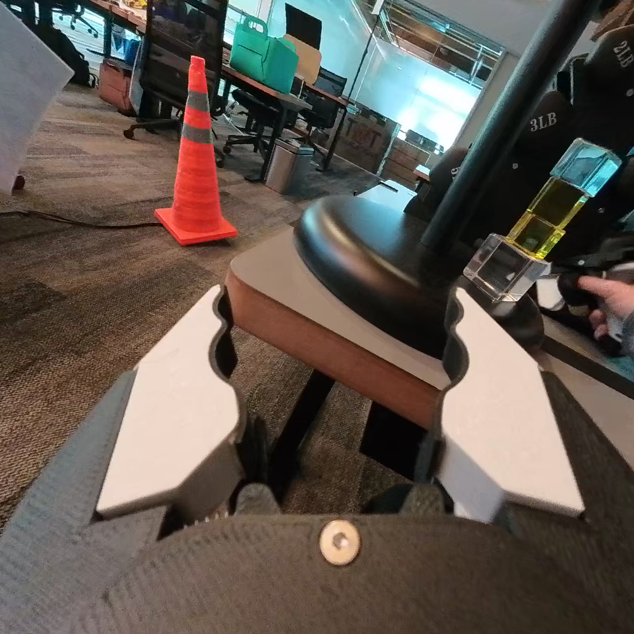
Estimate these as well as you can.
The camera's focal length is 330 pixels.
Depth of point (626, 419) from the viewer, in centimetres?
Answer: 24.5 centimetres
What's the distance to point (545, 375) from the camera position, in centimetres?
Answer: 8.2 centimetres
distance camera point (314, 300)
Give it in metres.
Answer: 0.214 metres
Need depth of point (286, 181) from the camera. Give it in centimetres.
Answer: 279.1 centimetres
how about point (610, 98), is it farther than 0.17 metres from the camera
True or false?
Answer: True
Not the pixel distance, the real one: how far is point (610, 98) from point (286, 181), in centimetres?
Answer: 264.9 centimetres
